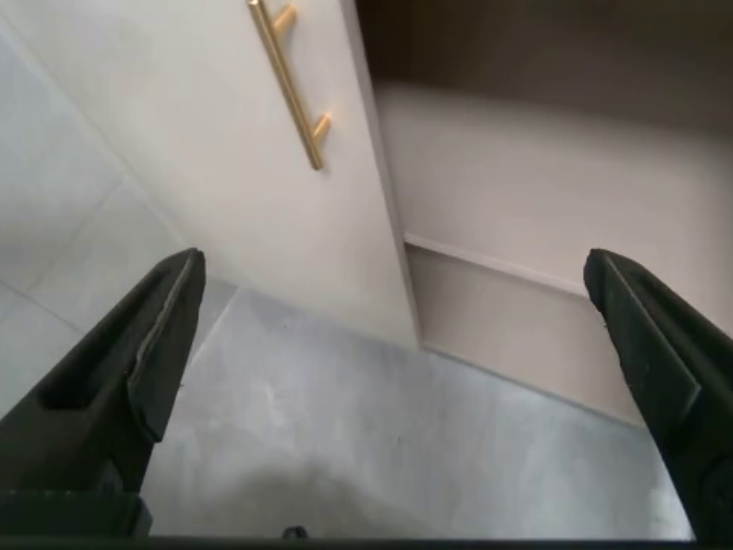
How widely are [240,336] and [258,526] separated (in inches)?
13.81

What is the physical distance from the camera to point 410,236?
554 mm

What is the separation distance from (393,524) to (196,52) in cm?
71.8

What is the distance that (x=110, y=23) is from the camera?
40.4 centimetres

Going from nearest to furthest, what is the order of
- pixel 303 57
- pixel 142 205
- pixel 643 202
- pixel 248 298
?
pixel 303 57 < pixel 643 202 < pixel 142 205 < pixel 248 298

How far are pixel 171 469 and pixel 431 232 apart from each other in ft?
2.225

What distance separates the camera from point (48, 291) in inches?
26.37

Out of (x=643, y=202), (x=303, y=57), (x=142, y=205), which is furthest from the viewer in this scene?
(x=142, y=205)

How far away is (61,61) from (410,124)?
0.392 metres

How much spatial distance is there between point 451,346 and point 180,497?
1.793 ft

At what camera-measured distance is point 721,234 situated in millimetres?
482

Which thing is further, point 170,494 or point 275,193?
point 170,494

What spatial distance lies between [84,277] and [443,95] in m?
0.562

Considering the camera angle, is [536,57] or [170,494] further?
[170,494]

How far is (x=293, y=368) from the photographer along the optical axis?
0.950 m

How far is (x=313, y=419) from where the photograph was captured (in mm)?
898

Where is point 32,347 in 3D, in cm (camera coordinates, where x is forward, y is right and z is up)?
(67.7, -45.8, -10.0)

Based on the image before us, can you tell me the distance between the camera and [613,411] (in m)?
0.667

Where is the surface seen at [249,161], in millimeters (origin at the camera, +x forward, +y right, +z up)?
(506, -119, 116)

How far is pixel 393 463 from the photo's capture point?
2.746ft

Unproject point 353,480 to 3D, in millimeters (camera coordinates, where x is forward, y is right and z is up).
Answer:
(835, -23, -343)

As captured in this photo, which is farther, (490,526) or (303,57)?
(490,526)

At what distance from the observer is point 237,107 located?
43.2cm
